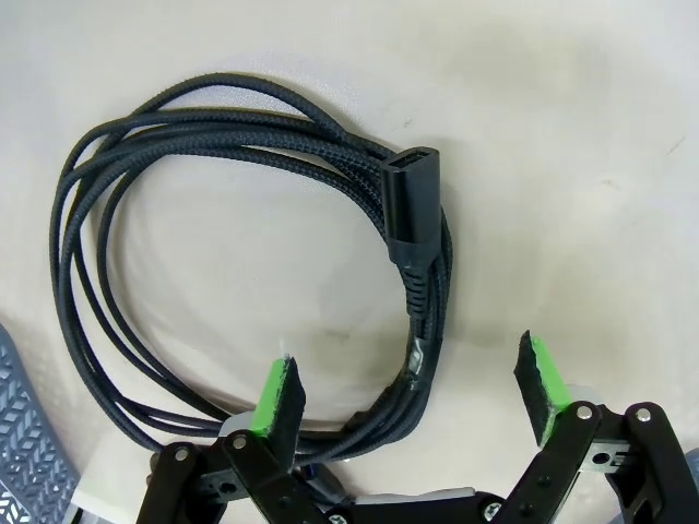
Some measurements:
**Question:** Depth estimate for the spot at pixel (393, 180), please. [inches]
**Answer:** 3.8 in

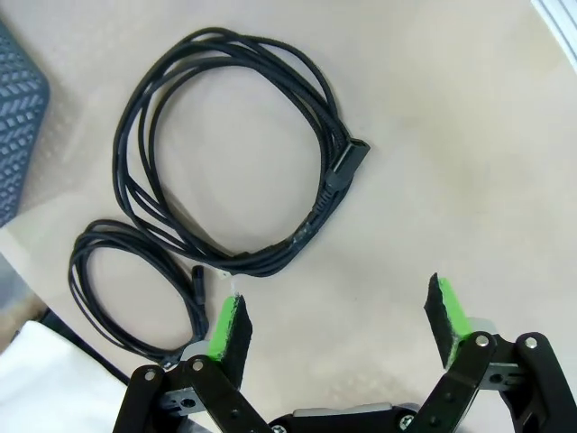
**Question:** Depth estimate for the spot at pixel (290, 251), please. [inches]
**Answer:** 9.3 in

